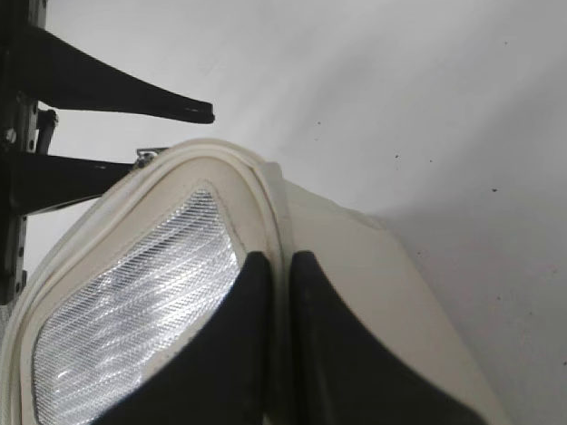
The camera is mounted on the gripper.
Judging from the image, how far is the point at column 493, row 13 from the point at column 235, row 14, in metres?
The distance is about 0.175 metres.
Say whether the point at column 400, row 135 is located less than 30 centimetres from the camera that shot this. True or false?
True
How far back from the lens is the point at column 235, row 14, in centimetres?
Its depth is about 31.4 centimetres.
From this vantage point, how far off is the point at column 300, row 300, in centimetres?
The depth is 9.3 centimetres.
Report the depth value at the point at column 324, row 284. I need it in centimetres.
The point at column 324, row 284 sits about 9.9 centimetres away.
